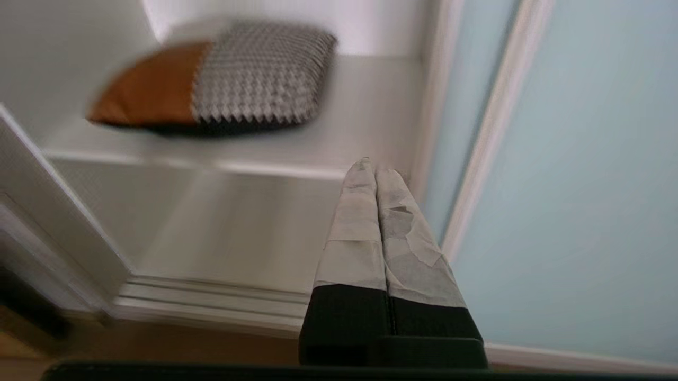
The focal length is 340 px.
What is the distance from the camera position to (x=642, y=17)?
11.81 inches

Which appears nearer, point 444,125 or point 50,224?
point 444,125

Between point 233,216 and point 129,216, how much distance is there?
10.70 inches

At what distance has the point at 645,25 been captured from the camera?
0.30 meters

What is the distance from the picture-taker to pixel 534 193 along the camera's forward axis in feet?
1.49

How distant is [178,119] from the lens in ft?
1.91

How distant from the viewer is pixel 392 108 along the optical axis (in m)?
0.67

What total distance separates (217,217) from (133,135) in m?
0.44

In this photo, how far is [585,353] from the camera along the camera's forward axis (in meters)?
0.77

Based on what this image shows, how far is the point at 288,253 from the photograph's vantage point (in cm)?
94.7

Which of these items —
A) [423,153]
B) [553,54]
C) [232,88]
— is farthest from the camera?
[232,88]

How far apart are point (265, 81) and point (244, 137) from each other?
0.348 feet

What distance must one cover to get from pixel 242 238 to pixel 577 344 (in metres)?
0.87

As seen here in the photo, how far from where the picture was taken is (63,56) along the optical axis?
0.66 metres

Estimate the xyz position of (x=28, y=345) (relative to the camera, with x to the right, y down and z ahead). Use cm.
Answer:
(-70.2, 34.4, 76.6)

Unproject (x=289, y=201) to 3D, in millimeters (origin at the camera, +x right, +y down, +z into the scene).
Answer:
(-159, 26, 1068)

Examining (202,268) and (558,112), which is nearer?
(558,112)
